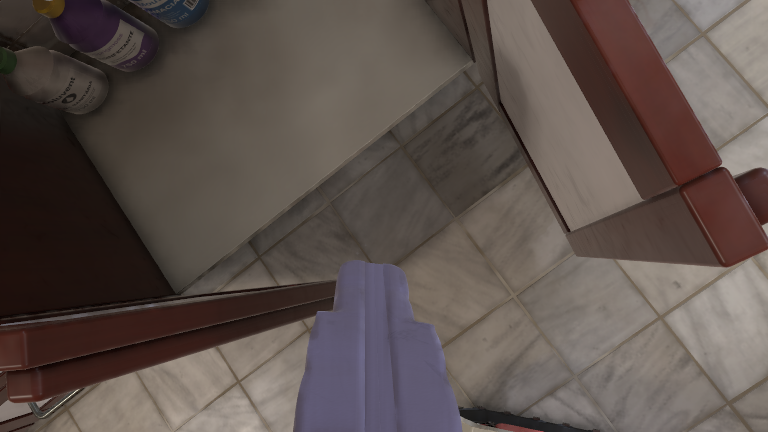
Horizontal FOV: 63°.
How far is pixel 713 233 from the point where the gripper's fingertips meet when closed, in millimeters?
136

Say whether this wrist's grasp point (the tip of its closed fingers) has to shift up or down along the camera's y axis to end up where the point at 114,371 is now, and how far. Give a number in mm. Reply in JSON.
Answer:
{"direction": "down", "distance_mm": 67}

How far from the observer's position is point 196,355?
106.8 centimetres

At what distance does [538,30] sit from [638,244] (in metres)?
0.143

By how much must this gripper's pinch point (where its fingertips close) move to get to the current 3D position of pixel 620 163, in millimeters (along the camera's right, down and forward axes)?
(133, -55, 129)

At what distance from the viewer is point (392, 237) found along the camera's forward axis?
3.300 feet

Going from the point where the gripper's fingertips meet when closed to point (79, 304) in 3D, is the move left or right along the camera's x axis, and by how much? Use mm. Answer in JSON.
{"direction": "left", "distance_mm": 377}

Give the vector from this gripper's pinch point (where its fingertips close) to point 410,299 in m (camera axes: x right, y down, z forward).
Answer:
(0.047, 0.107, 0.787)

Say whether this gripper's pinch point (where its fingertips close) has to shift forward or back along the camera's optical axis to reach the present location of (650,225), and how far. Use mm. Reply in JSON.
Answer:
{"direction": "forward", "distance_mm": 115}

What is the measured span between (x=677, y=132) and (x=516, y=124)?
0.563 m

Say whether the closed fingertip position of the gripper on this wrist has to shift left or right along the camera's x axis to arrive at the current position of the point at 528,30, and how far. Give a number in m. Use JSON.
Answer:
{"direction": "right", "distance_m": 0.098}

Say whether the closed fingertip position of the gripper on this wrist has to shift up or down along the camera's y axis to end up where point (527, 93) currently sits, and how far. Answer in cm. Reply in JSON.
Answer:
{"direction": "up", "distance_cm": 13.5}

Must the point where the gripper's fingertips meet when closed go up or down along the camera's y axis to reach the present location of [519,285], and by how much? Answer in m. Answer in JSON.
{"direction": "down", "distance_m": 0.080}

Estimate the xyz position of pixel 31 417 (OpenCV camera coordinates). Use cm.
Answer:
(-57.0, 32.6, 100.7)

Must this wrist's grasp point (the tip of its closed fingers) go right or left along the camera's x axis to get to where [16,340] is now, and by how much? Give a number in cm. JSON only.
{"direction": "left", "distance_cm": 17.3}

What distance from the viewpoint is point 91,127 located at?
1048mm

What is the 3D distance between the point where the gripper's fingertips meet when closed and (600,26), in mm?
145

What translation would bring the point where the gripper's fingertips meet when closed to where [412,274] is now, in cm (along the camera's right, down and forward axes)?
(5.1, 6.7, 78.9)

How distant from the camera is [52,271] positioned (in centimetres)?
77.9
